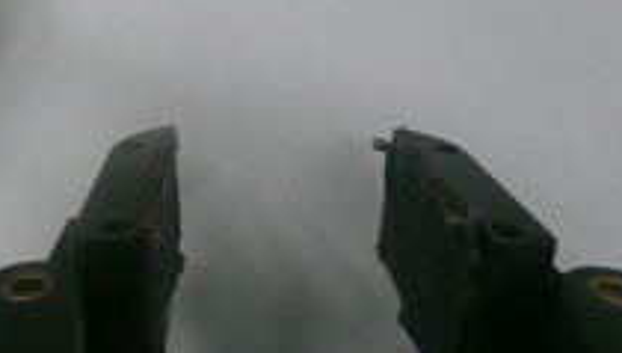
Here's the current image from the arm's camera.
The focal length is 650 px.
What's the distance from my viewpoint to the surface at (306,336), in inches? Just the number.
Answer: 4.6
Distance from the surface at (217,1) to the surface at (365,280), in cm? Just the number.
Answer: 7.2
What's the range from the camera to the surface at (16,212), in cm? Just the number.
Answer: 11.9
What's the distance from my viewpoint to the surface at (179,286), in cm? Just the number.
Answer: 11.7
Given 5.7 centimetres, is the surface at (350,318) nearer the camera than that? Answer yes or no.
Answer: No
